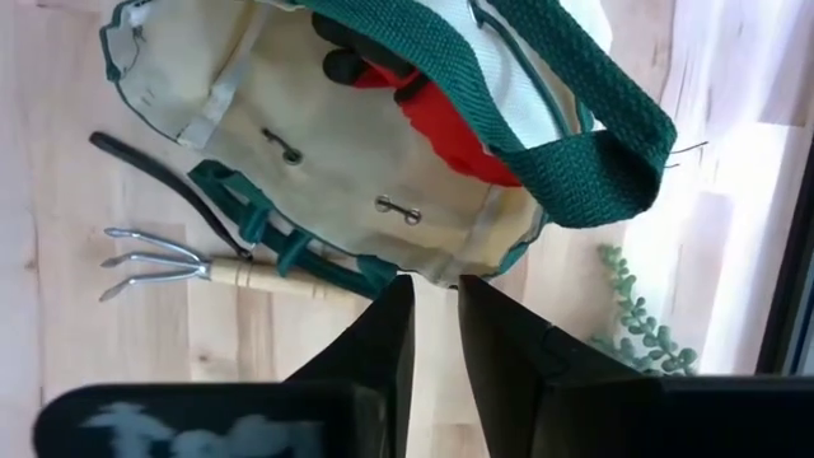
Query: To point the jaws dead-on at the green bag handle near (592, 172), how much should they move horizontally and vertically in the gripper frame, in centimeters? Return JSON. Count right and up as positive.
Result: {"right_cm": 3, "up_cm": 3}
